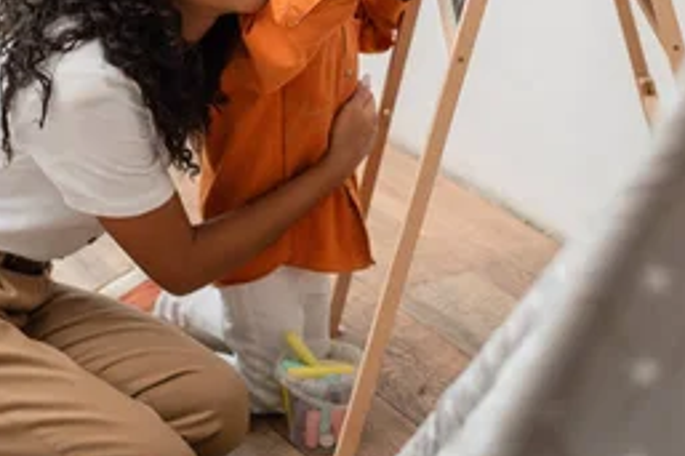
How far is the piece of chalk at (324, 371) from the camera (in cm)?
227.5
